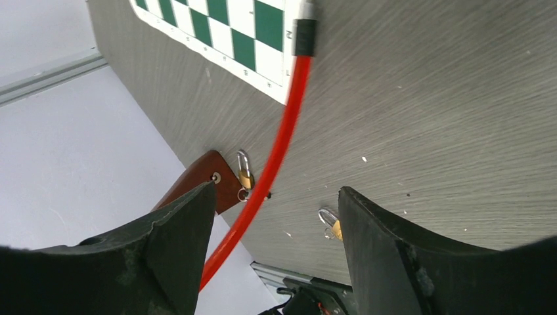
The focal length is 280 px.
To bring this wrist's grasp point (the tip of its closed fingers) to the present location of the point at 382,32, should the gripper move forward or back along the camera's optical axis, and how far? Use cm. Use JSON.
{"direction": "forward", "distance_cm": 3.5}

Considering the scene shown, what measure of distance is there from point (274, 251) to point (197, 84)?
1.237 feet

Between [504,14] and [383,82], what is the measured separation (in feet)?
0.255

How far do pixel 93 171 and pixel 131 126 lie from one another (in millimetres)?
153

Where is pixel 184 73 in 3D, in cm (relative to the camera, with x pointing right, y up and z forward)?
(-14.8, 13.2, 43.7)

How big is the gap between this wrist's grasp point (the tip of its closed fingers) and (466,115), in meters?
0.130

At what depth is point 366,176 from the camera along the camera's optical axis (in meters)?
0.273

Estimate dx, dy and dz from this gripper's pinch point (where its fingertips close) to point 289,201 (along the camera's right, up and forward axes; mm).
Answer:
(17, -47, 274)

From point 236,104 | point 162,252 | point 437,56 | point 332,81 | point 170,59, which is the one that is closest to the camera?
point 162,252

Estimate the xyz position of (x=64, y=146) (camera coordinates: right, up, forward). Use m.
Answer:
(-0.548, 0.030, 0.716)

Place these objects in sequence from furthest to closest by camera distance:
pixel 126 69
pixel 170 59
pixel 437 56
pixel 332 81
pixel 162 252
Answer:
pixel 126 69
pixel 170 59
pixel 332 81
pixel 437 56
pixel 162 252

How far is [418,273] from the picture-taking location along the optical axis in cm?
6.3

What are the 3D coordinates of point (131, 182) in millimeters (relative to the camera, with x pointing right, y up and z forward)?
(-403, -64, 764)

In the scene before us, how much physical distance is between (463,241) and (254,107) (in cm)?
25.2

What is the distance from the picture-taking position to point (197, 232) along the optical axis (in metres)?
0.118

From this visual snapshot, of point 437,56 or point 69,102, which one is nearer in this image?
point 437,56

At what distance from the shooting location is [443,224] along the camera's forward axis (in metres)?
0.238

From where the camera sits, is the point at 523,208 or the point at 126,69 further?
the point at 126,69

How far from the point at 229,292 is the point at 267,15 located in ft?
2.518

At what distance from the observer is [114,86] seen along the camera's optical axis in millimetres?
802

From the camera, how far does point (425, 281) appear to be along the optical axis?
0.198ft

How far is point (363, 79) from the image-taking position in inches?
8.48

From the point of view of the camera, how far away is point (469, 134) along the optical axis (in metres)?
0.181

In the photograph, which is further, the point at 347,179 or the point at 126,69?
the point at 126,69

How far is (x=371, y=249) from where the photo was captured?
96 mm

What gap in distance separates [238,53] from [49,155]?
2.178ft

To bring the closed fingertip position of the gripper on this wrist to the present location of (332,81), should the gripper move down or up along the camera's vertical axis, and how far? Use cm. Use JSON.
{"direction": "up", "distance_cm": 8.1}
